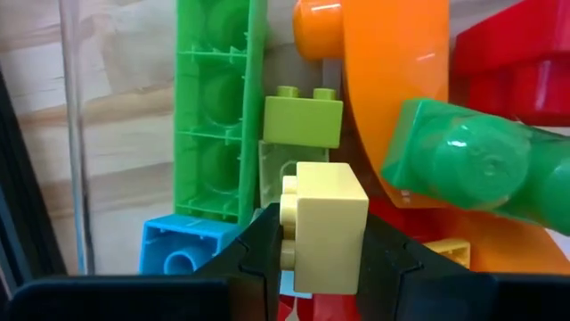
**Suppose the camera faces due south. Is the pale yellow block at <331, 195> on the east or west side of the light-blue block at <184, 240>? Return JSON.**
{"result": "west"}

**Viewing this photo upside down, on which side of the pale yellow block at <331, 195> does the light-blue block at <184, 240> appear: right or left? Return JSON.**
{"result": "right"}

